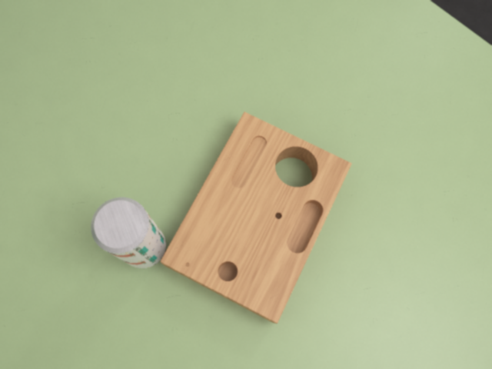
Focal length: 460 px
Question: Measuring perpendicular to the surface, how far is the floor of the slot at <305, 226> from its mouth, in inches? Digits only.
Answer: 0.6

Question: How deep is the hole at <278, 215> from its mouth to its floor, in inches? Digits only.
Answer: 0.4

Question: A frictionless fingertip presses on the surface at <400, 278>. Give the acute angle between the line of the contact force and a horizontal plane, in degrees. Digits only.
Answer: 90

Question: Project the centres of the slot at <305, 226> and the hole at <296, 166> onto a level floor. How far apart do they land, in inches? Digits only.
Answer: 2.8

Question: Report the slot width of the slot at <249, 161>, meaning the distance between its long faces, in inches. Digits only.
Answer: 0.7

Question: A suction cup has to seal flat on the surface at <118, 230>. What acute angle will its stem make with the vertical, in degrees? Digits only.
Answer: 0

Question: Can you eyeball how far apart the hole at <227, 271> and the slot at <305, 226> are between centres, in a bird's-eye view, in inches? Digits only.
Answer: 4.0

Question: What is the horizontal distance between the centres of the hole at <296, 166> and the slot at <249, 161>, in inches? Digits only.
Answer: 2.2

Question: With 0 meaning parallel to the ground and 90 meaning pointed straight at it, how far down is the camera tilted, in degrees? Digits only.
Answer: 73

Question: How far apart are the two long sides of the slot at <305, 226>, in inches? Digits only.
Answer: 0.9

